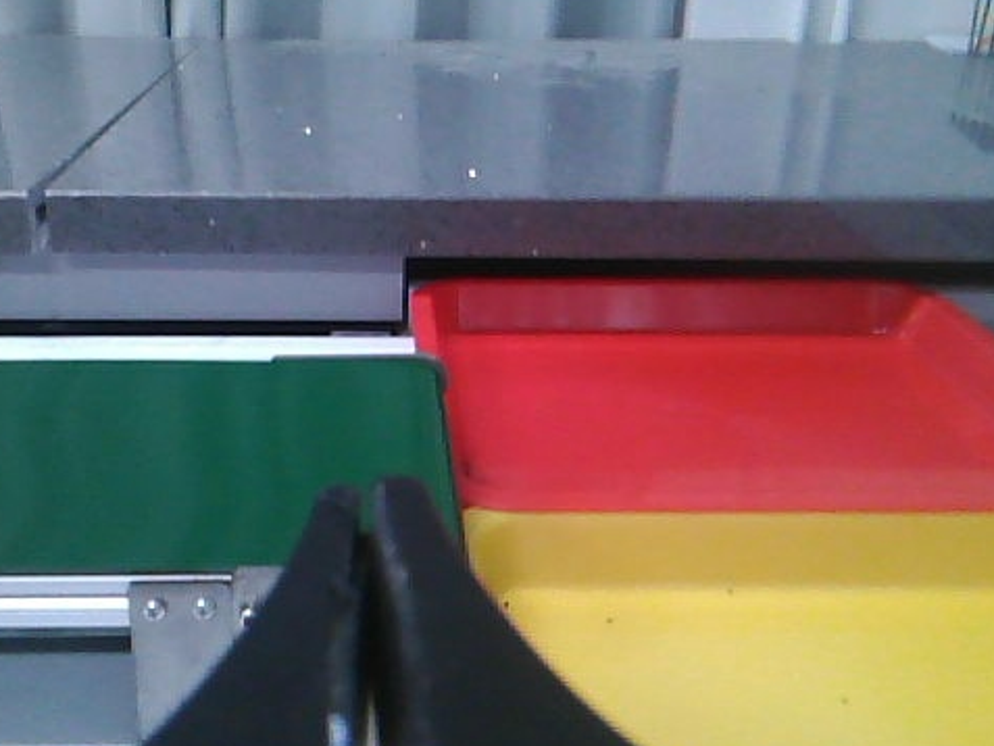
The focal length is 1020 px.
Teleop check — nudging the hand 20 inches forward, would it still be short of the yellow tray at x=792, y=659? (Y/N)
N
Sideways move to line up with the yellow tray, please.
right: 6.2 inches
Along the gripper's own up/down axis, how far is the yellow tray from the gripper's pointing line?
down: 7.8 inches
